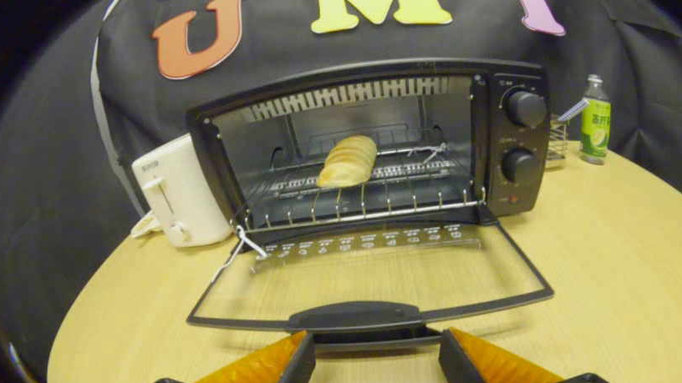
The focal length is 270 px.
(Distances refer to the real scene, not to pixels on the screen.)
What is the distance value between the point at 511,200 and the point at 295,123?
34.0cm

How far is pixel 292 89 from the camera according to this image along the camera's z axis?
20.2 cm

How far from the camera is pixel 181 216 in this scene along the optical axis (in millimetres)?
309

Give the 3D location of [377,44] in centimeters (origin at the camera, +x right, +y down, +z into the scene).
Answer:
(6.8, -40.2, 55.2)

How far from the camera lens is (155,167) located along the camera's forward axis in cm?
27.4

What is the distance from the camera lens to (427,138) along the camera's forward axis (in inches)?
15.86

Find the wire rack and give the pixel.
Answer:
[369, 193]

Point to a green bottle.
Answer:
[595,121]

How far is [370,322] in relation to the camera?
0.131 metres

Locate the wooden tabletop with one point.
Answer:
[637,276]

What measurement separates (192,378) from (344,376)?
0.424ft

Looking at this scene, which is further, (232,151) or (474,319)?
(232,151)

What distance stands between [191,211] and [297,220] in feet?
0.484

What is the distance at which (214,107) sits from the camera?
0.211m

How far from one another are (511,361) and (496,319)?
82mm

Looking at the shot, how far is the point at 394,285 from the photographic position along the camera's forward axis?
8.17 inches

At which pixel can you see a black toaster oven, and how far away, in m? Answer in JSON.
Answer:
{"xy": [516, 139], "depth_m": 0.197}

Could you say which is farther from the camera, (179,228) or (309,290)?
(179,228)

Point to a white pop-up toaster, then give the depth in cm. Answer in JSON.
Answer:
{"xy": [179, 189], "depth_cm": 28.9}

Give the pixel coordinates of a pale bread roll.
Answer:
[348,161]

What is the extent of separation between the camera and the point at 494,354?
87mm

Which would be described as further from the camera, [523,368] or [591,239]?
[591,239]

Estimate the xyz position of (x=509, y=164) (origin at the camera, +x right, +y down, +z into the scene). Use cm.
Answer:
(14.1, -3.2, 20.2)
